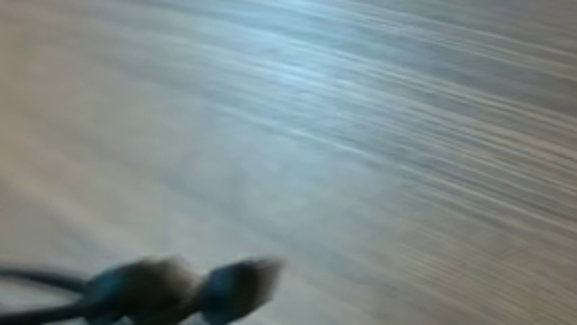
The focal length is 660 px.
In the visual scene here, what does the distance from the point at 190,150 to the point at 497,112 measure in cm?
16.4

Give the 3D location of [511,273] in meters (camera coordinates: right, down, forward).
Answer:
(0.091, 0.045, 0.274)

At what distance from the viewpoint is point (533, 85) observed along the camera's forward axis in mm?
273

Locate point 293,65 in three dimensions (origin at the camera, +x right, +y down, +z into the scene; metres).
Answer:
(0.002, -0.049, 0.330)

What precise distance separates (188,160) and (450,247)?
0.149 m

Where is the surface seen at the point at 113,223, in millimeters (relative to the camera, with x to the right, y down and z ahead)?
(-103, 35, 385)

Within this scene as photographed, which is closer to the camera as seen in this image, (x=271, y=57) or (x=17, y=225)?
(x=271, y=57)

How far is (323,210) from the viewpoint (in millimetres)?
318

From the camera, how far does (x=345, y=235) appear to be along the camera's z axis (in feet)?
1.021

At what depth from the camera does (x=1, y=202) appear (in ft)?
1.435

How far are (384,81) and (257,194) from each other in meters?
0.087

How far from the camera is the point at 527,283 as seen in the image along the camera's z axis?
0.271m

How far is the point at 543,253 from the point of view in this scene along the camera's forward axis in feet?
0.880

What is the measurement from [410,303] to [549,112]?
0.101 metres

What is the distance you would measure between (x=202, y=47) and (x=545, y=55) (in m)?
0.178

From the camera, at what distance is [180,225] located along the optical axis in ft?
1.182

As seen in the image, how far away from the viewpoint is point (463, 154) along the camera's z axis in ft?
0.938

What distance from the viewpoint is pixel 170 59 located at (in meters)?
0.370

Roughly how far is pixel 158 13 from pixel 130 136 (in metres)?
0.074

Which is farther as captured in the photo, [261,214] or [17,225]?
[17,225]

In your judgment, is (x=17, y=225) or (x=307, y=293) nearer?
(x=307, y=293)
